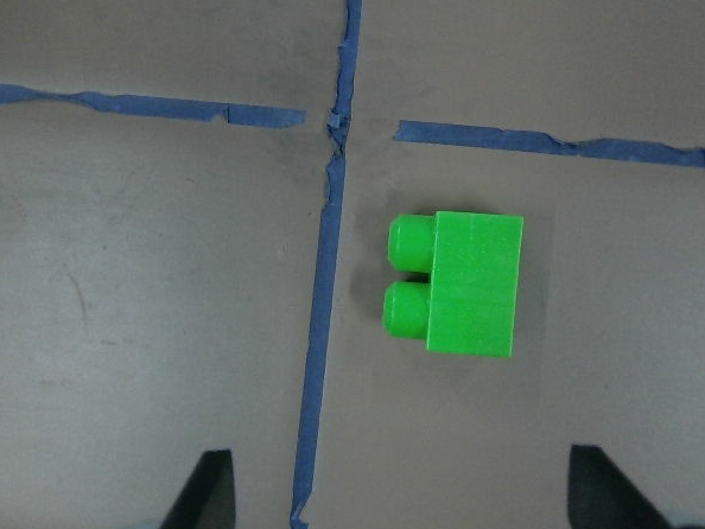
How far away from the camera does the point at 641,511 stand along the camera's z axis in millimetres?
111

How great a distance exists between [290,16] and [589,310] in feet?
0.673

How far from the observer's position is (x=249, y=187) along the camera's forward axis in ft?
0.912

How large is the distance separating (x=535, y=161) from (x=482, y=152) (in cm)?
2.6

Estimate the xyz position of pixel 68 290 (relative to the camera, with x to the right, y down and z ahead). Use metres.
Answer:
(-0.149, 0.013, 0.290)

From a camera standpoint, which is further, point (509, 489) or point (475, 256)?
point (509, 489)

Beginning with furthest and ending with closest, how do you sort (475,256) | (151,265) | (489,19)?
1. (151,265)
2. (489,19)
3. (475,256)

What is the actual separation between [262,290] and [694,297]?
0.693 ft

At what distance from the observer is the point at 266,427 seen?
0.941ft

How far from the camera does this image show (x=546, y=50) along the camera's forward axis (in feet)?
0.857

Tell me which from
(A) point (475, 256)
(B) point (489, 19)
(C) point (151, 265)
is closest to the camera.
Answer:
(A) point (475, 256)

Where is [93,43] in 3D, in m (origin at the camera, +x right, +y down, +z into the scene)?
(-0.131, -0.112, 0.279)

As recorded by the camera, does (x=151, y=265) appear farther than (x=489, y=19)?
Yes

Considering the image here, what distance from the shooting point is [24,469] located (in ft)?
0.985

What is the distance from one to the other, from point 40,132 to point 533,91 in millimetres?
249

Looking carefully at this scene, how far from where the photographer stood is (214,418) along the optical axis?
289 millimetres

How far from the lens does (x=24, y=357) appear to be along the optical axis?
0.295 m

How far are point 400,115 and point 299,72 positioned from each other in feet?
0.177

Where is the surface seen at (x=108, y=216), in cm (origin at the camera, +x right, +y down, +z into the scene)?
(-12.6, -2.5, 28.5)

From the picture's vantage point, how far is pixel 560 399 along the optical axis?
273 mm

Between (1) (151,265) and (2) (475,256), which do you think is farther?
(1) (151,265)

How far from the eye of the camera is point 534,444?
27.5 cm

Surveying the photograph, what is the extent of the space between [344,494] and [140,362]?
0.415ft
